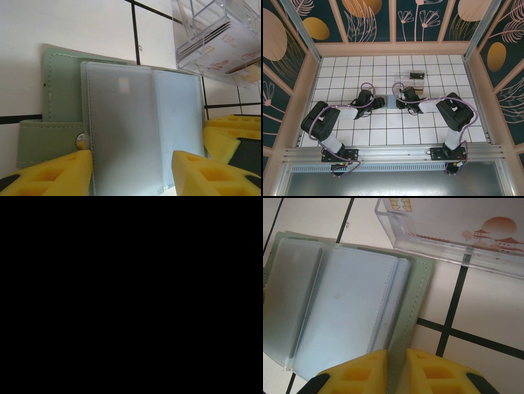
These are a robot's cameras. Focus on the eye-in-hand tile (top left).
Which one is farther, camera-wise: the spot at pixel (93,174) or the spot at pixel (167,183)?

spot at pixel (167,183)

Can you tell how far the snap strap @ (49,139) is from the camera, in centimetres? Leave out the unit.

8.8

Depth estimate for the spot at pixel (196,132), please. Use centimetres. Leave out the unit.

16.0

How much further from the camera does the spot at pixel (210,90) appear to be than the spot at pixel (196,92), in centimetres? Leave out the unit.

3.1

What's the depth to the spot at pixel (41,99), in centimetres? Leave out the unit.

9.3

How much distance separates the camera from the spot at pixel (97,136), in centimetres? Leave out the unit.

9.8

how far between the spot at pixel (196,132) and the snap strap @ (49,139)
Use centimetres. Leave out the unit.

13.2

